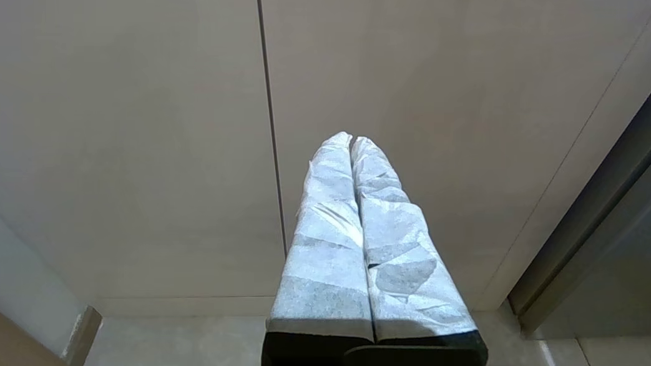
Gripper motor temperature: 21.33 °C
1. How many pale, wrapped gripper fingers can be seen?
Two fingers
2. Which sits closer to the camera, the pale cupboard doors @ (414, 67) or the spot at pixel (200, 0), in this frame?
the spot at pixel (200, 0)
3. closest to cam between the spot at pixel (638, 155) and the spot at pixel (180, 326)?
the spot at pixel (638, 155)
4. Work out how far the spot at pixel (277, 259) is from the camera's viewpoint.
876 mm
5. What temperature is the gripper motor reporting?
The gripper motor is reporting 21.33 °C.
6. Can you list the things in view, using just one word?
Gripper
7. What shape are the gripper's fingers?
Long and tapered
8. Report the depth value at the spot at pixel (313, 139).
616 mm
